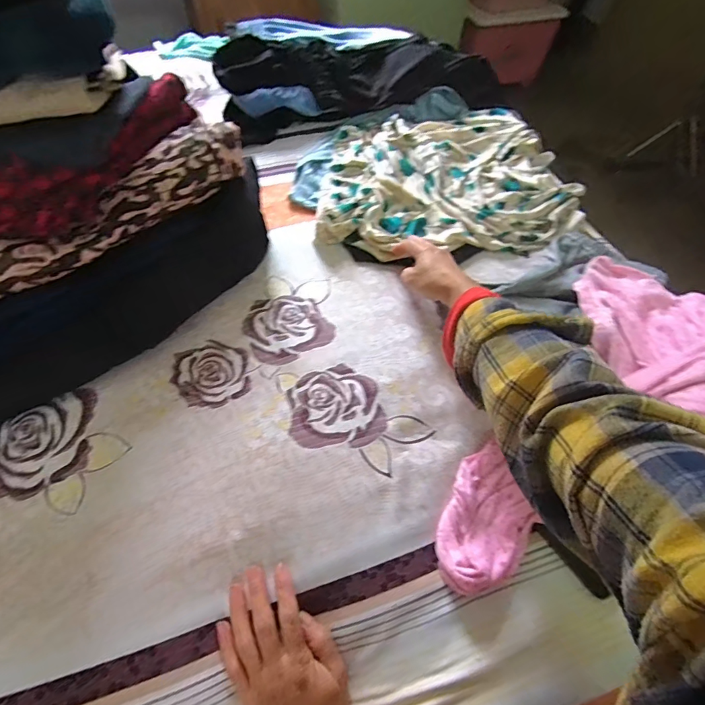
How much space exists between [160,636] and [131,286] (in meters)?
0.393

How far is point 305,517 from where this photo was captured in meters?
0.434

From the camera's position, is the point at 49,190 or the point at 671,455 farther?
the point at 49,190

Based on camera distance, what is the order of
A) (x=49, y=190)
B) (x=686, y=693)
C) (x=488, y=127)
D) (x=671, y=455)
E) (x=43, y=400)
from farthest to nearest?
(x=488, y=127)
(x=43, y=400)
(x=49, y=190)
(x=671, y=455)
(x=686, y=693)

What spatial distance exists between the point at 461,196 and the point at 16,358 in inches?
26.60

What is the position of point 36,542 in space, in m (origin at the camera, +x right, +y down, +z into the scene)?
(-0.311, 0.187, 0.417)

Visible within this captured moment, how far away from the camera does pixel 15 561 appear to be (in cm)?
40.7

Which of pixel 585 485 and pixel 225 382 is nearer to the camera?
pixel 585 485

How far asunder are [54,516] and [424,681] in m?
0.397

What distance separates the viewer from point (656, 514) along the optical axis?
211 mm

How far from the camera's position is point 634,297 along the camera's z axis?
0.564 metres

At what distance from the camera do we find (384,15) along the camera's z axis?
2.103 meters

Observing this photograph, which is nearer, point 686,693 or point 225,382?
point 686,693

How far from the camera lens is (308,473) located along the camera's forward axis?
0.450 meters

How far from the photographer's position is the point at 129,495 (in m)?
0.439

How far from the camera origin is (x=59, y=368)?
502mm

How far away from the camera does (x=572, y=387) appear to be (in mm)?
296

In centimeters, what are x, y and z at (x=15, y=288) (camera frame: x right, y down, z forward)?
(-34.7, -6.6, 43.6)

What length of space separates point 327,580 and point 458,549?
0.133 m

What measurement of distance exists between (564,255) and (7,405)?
783mm

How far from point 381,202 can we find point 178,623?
1.998 ft

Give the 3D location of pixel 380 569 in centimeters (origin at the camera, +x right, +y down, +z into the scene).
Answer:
(2.8, 21.5, 42.0)

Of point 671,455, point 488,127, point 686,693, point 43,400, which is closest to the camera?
point 686,693
